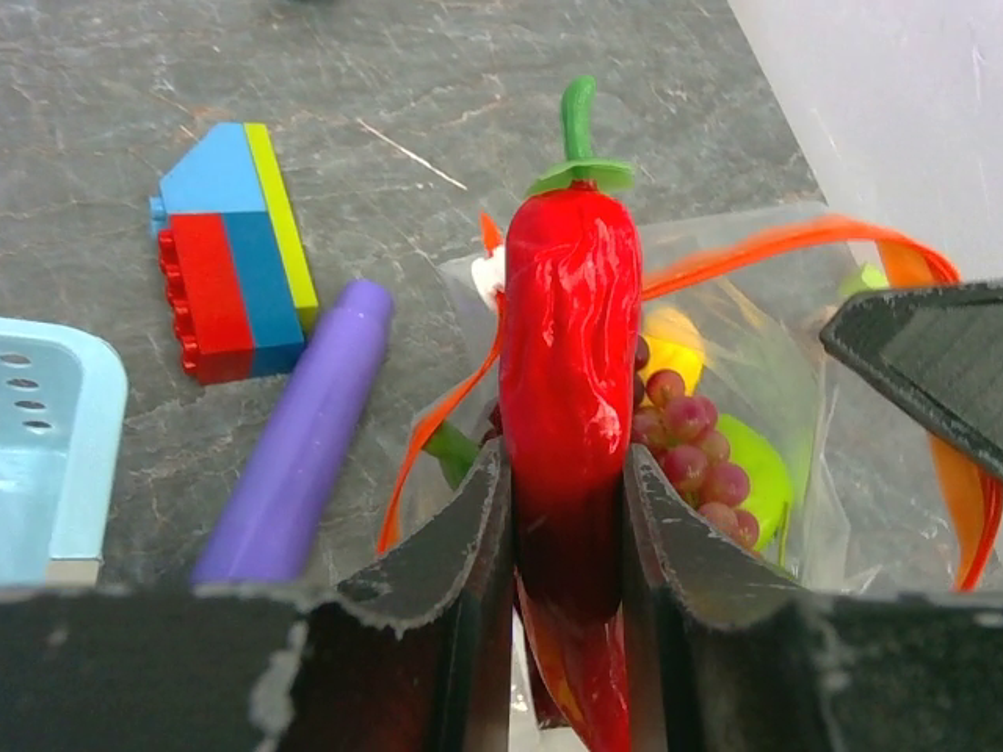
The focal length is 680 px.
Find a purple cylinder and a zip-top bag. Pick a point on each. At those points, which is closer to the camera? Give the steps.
Purple cylinder: pixel (301, 439), depth ≈ 26.0 cm
Zip-top bag: pixel (834, 453), depth ≈ 45.5 cm
Compare the depths: 26.0 < 45.5
Closer: purple cylinder
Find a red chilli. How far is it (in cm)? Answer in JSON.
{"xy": [572, 315], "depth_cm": 11.6}
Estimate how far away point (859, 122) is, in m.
0.603
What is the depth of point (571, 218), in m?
0.116
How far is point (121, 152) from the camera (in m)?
0.303
